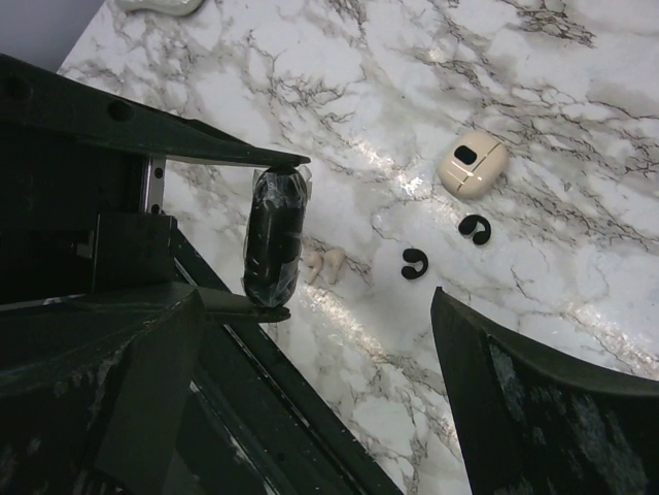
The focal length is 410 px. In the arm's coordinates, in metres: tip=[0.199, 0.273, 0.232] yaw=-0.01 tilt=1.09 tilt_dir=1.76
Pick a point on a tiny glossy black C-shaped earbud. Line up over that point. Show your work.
Tiny glossy black C-shaped earbud: at (470, 222)
Where the gripper would land: (414, 313)
Error right in the picture: about 0.051 m
Error up in the picture: about 0.074 m
Picture right, in the arm's axes = (cos(yaw), sin(yaw)) = (cos(-0.01), sin(-0.01)) = (1.000, -0.010)
Picture up, in the arm's axes = (-sin(yaw), cos(yaw)) = (0.010, 1.000)
Move = error right * picture right + error up * picture up = 0.051 * (1.000, -0.010) + 0.074 * (0.010, 1.000) = (0.052, 0.073) m
Goal = tip + move = (0.199, 0.273) + (0.052, 0.073) = (0.251, 0.346) m
Length of the move = sqrt(0.052^2 + 0.073^2) = 0.090 m
Lined up before the move (within 0.02 m)? 0.090 >= 0.02, so no
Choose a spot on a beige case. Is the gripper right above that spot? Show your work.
Beige case: at (465, 177)
Where the gripper would land: (414, 313)
Error right in the picture: about 0.051 m
Error up in the picture: about 0.107 m
Picture right, in the arm's axes = (cos(yaw), sin(yaw)) = (cos(-0.01), sin(-0.01)) = (1.000, -0.010)
Picture up, in the arm's axes = (-sin(yaw), cos(yaw)) = (0.010, 1.000)
Move = error right * picture right + error up * picture up = 0.051 * (1.000, -0.010) + 0.107 * (0.010, 1.000) = (0.052, 0.106) m
Goal = tip + move = (0.199, 0.273) + (0.052, 0.106) = (0.251, 0.379) m
Length of the move = sqrt(0.052^2 + 0.106^2) = 0.118 m
Lined up (within 0.02 m)? 0.118 >= 0.02, so no
